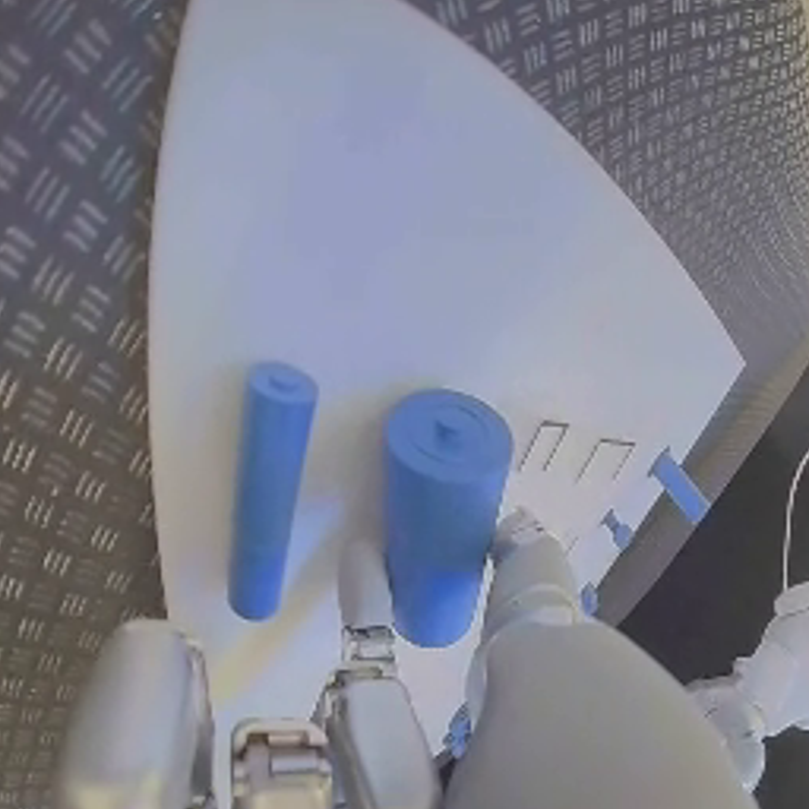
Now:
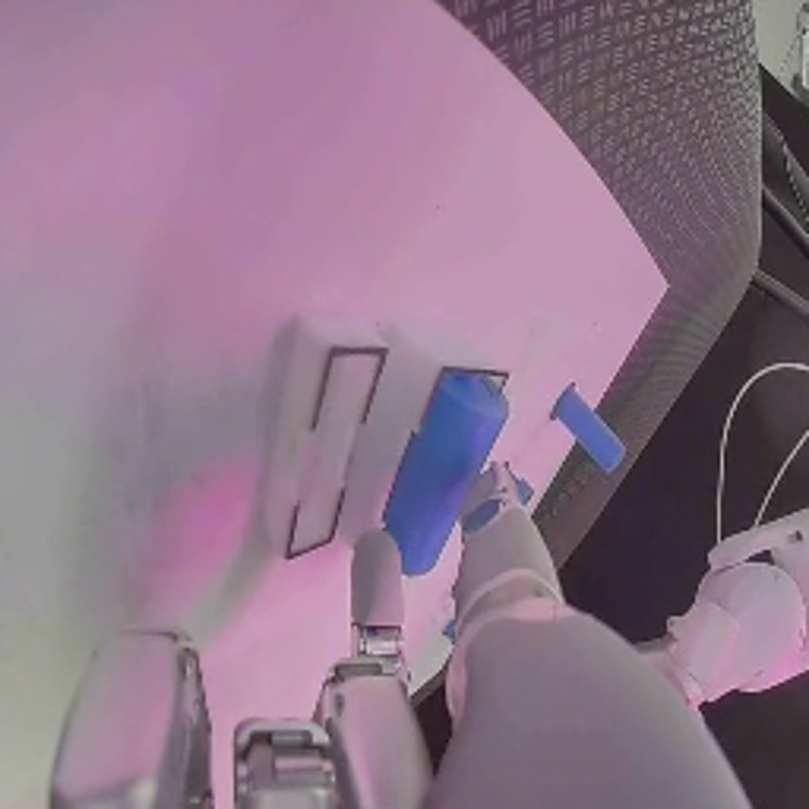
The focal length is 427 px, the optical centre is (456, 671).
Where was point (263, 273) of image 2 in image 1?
[509, 364]
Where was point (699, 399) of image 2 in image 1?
[768, 457]
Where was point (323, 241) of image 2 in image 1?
[542, 348]
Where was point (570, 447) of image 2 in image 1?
[656, 499]
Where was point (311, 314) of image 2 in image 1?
[526, 393]
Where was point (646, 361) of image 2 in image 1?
[723, 426]
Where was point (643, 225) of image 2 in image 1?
[727, 320]
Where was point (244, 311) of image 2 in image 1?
[494, 386]
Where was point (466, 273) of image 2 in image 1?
[611, 369]
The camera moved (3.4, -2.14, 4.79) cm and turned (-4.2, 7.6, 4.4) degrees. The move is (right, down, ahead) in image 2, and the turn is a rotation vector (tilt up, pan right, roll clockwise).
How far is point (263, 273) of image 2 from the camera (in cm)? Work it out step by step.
Match in image 1: (509, 364)
Lens distortion: too large to triangulate
Depth ≈ 6.7 cm
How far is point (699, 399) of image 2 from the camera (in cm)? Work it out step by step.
Match in image 1: (768, 457)
Lens distortion: too large to triangulate
Depth ≈ 58.8 cm
